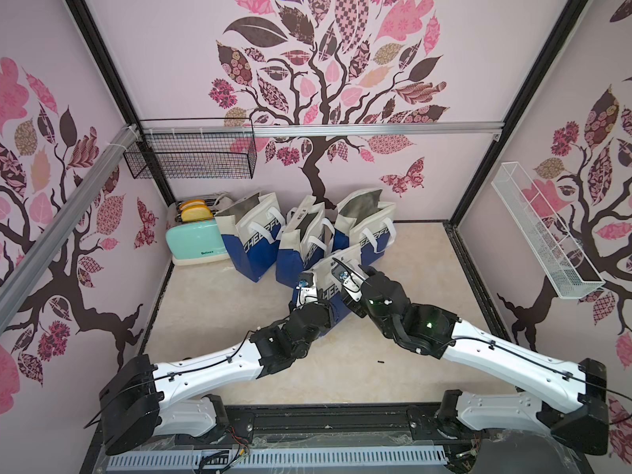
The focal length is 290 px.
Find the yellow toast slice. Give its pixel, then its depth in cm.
(193, 213), 99.7 cm
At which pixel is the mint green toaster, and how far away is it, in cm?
(188, 242), 99.7 cm
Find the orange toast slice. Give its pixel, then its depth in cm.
(188, 203), 102.6 cm
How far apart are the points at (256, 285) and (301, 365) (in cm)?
32.1
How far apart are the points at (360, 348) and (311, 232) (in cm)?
39.1
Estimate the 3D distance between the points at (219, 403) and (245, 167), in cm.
63.5
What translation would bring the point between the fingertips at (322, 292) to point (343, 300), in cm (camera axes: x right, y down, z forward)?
4.2, 0.0, -12.5
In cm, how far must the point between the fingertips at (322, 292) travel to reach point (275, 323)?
20.2
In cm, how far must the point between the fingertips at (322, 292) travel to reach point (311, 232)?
20.4
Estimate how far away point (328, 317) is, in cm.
57.1
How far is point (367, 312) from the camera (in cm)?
59.0
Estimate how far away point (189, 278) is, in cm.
107.1
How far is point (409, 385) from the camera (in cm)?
82.2
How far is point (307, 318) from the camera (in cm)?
55.1
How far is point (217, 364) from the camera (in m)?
0.49
